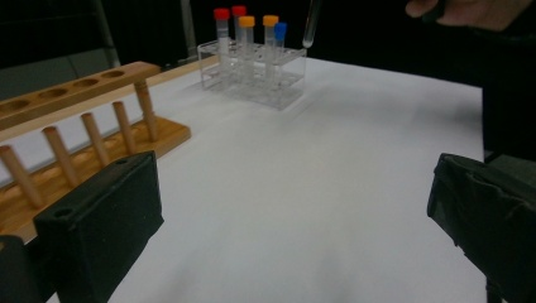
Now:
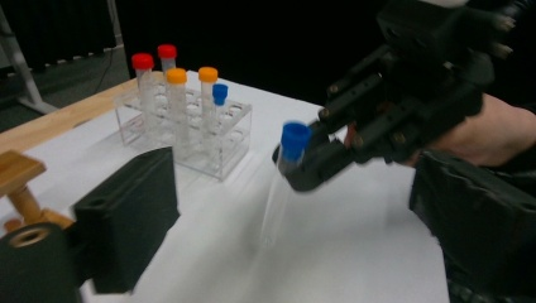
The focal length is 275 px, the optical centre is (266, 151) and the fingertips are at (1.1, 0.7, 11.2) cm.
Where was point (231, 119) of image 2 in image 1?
[289, 56]
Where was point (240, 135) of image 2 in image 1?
[295, 78]
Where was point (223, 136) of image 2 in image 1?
[282, 69]
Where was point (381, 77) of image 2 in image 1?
out of view
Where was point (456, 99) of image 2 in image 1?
out of view
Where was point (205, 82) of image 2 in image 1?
[267, 26]
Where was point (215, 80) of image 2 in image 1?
[276, 23]
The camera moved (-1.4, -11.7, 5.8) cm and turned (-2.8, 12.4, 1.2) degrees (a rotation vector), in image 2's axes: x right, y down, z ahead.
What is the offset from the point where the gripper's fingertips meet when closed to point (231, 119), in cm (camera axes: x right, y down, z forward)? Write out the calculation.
Same point in image 1: (289, 56)
Lens distortion: small
Without the rotation = (289, 56) rotated by (2.8, -12.4, -1.2) degrees = (227, 40)
Shift in y = 40 - 119 = -79 px
Pixels from centre = 40 - 151 = -111 px
Depth = (focal length * move down - pixels from centre * move ahead) / shift = (275 * (-11.7) - (-111) * 5.8) / (-79) = (-3217.5 - (-643.8)) / (-79) = -2573.7 / (-79) = 32.6 cm
Right of the camera = (x - centre x) * depth / focal length = (231 - 266) * 32.6 / 275 = -4.1 cm
Down from the camera = (y - centre y) * depth / focal length = (119 - 151) * 32.6 / 275 = -3.8 cm
From the fingertips = (right, down, depth) - fingertips = (-4.1, -3.8, 32.6) - (1.1, 0.7, 11.2) = (-5.2, -4.5, 21.4) cm
Between the fingers? no
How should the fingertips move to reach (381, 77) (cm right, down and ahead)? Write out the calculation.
Same point in image 1: out of view, so can't triangulate
Depth ≈ 19.2 cm
Right of the camera = (x - centre x) * depth / focal length = (381 - 266) * 19.2 / 275 = 8.0 cm
Down from the camera = (y - centre y) * depth / focal length = (77 - 151) * 19.2 / 275 = -5.2 cm
From the fingertips = (right, down, depth) - fingertips = (8.0, -5.2, 19.2) - (1.1, 0.7, 11.2) = (6.9, -5.9, 8.0) cm
Between the fingers? no
